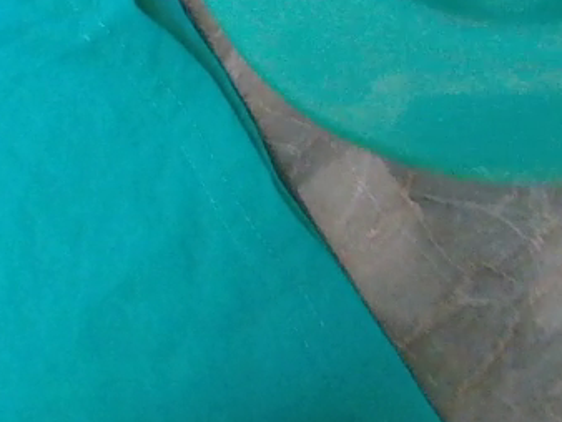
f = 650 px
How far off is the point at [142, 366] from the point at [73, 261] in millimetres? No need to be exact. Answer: 37 mm
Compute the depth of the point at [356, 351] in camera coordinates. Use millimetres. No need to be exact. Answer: 164 mm
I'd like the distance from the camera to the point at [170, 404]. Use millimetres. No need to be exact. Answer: 176 mm
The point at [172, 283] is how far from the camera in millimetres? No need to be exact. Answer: 177 mm
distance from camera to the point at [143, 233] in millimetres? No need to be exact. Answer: 180 mm
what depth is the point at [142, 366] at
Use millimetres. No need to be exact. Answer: 178 mm
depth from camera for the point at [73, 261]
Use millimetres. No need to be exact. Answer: 185 mm
